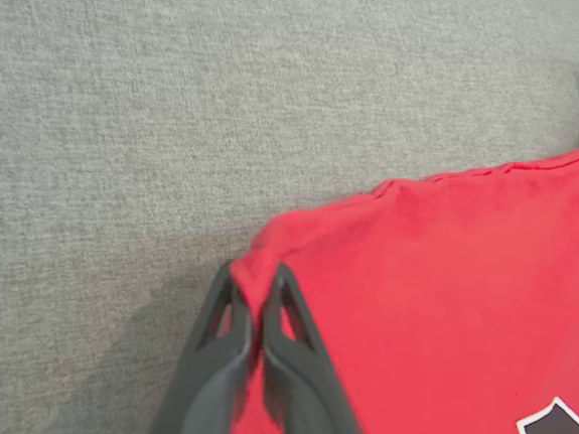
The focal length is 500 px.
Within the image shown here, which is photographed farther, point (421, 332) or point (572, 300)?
point (572, 300)

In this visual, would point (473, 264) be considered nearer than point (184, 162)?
No

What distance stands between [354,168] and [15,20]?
0.410ft

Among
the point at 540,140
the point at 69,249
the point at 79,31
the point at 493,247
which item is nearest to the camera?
the point at 69,249

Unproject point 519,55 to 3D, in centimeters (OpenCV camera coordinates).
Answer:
(12.5, -8.8, 28.9)

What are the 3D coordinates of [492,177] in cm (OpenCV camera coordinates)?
(8.9, -1.7, 23.1)

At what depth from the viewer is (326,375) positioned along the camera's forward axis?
0.246 ft

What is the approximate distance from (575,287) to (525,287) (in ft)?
0.120

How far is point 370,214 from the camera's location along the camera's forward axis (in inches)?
7.32

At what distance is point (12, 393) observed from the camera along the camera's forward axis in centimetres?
11.2

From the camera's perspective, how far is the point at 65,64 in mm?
145

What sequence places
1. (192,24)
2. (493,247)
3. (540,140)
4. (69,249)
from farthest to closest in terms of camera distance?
(540,140)
(493,247)
(192,24)
(69,249)

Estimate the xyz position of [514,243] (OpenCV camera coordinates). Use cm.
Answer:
(9.8, 1.2, 22.8)

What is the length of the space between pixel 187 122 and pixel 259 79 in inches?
1.44

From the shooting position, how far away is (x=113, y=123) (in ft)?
0.482

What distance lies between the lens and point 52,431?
0.114 meters

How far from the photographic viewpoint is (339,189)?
0.187 m

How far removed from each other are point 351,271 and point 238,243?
0.046 m

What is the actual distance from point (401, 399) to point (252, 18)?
151 mm

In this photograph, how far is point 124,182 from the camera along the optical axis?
0.143 m

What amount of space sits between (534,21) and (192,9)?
0.761ft

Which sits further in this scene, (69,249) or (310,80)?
(310,80)

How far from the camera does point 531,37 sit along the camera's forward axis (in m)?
0.306
